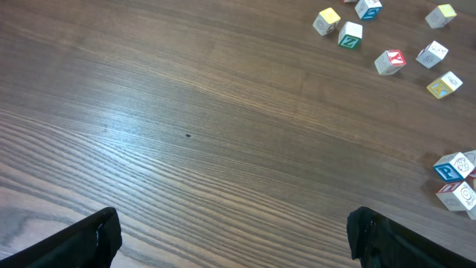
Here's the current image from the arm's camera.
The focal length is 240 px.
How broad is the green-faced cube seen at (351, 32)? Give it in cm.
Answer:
4 centimeters wide.
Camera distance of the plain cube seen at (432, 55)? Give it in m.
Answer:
Its depth is about 0.43 meters.
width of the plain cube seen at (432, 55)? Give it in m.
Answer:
Probably around 0.03 meters.
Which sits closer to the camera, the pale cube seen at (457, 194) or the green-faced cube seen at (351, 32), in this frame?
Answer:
The pale cube is closer to the camera.
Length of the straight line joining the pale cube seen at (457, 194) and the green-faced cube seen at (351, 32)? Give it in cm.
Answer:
It's about 30 centimeters.
